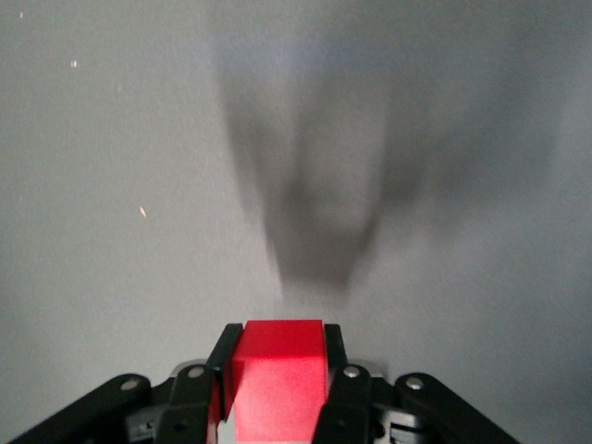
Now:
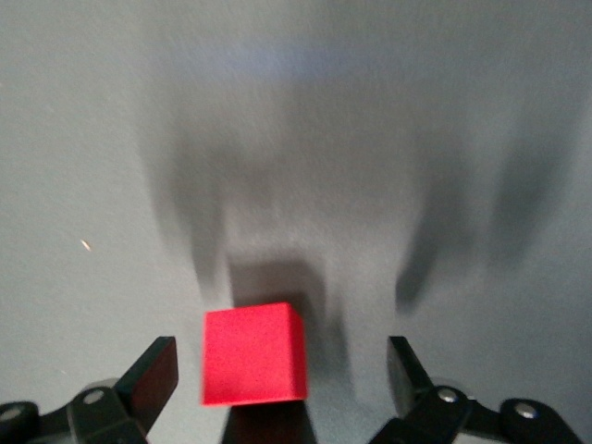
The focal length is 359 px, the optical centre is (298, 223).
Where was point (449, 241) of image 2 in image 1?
[471, 216]
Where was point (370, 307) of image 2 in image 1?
[395, 275]
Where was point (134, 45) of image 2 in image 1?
[197, 33]
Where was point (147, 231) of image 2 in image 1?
[198, 200]
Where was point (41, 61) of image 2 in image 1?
[115, 46]
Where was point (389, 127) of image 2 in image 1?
[421, 109]
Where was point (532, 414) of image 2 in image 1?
on the gripper
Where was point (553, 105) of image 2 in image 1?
[575, 91]
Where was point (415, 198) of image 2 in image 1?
[442, 175]
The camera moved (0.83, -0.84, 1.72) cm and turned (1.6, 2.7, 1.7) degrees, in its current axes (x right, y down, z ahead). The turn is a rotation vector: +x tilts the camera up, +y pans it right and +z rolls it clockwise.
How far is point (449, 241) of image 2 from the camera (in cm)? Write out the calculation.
Same point in image 1: (471, 216)
Lens distortion: small
Corrected for the turn = (471, 216) rotated by (-1.6, -2.7, -1.7) degrees = (450, 221)
Parallax in y = 221 − 241 = -20 px
Pixels from centre = 221 − 223 = -2 px
Depth = (focal length × move down − pixels from centre × move ahead) / parallax = (359 × (-0.84) − (-2) × 1.72) / (-20) = (-301.56 − (-3.44)) / (-20) = -298.12 / (-20) = 14.9 cm
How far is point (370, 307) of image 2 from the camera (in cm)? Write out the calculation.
Same point in image 1: (395, 275)
Lens distortion: small
Corrected for the turn = (395, 275) rotated by (-1.6, -2.7, -1.7) degrees = (379, 282)
Parallax in y = 282 − 307 = -25 px
Pixels from centre = 282 − 223 = 59 px
Depth = (focal length × move down − pixels from centre × move ahead) / parallax = (359 × (-0.84) − 59 × 1.72) / (-25) = (-301.56 − 101.48) / (-25) = -403.04 / (-25) = 16.1 cm
